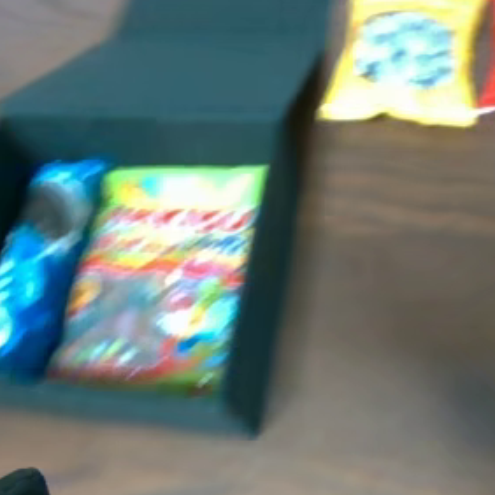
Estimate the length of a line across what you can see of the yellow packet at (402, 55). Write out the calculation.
Actual span ≈ 9.9 cm
Opposite edges: (342, 53), (472, 59)
Apparent span = √((472 - 342)² + (59 - 53)²) = 130 px
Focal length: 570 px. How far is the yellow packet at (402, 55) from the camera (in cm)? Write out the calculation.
Depth = focal length · actual span / apparent span = 570 · 9.9 / 130 = 43.4 cm
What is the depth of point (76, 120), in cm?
37.1
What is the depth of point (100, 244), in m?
0.393
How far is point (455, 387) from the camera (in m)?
0.346
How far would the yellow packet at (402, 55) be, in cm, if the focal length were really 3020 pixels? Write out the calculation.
Depth = focal length · actual span / apparent span = 3020 · 9.9 / 130 = 230.0 cm
